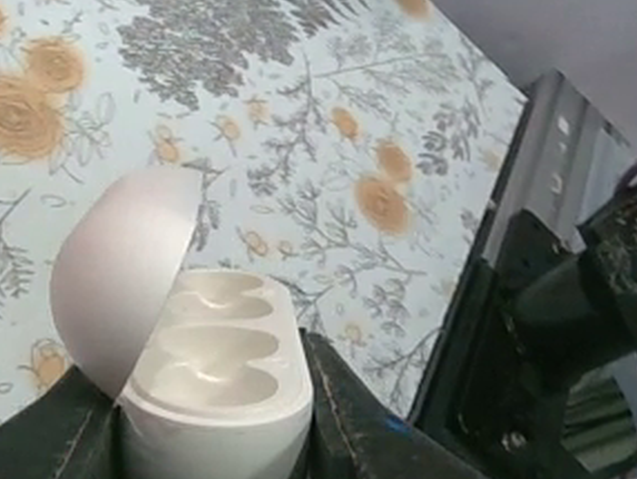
What depth would a depth sensor at the camera report for the surface at x=522, y=199? Use mm. Format: JSON
Answer:
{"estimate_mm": 615}
Distance of the surface at x=595, y=235 from the lens? Use mm. Format: JSON
Answer:
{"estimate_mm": 456}
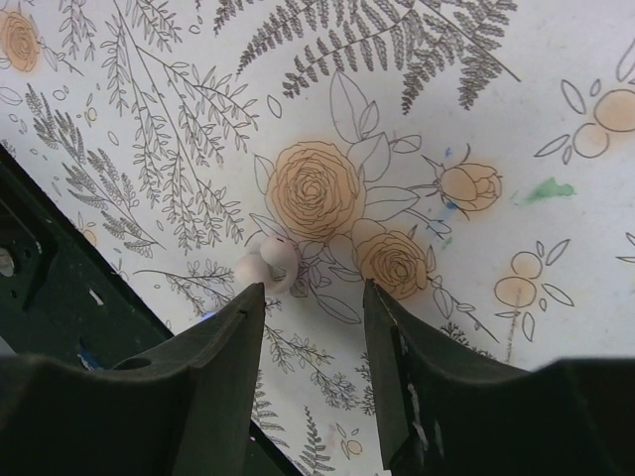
What depth would a depth sensor at the camera report for the surface at x=456, y=253? Use mm. Format: JSON
Answer:
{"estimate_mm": 136}
Distance of the surface at x=345, y=224 from the lens? Use mm. Format: JSON
Answer:
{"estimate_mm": 150}
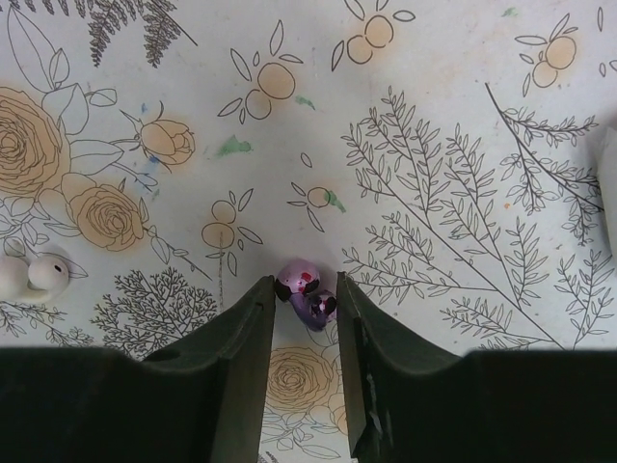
What depth would a depth sensor at the camera report for the surface at x=93, y=64? Use mm. Format: JSON
Answer:
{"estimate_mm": 125}
Distance of the surface at x=105, y=156 from the lens? Use mm. Format: JSON
Answer:
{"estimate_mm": 136}
